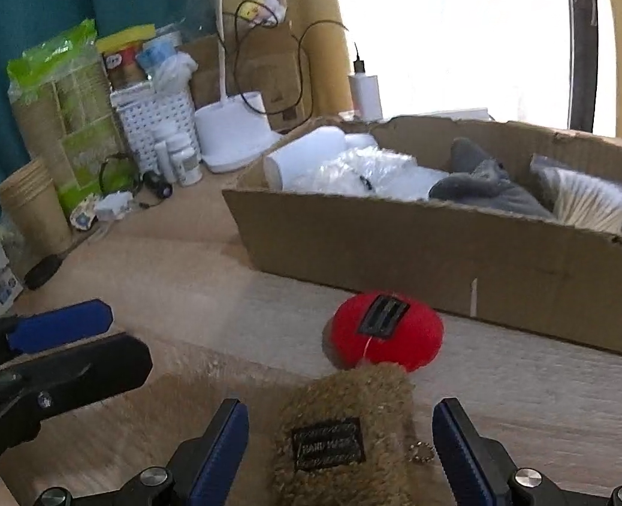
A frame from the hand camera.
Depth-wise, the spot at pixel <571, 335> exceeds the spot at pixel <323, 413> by 23 mm.
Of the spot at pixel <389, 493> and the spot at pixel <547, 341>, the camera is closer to the spot at pixel <389, 493>.
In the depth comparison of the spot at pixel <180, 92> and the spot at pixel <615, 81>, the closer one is the spot at pixel <180, 92>.
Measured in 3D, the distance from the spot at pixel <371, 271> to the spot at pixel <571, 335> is 110 mm.
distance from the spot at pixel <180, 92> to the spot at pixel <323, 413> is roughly 455 mm
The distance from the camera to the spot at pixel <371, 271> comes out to 192 mm.
